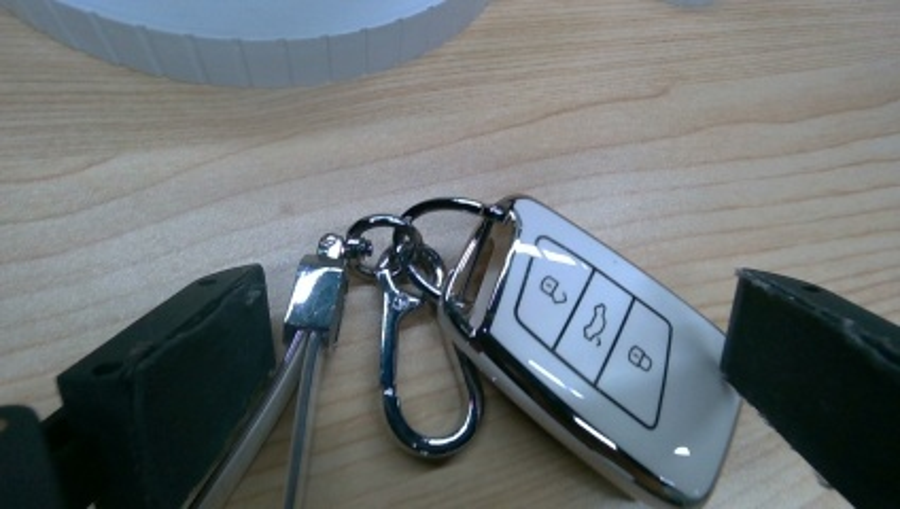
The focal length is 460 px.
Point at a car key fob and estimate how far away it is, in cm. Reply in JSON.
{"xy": [586, 340], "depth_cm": 9.0}
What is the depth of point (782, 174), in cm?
14.2
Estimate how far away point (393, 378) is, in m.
0.093
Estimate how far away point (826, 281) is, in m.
0.130
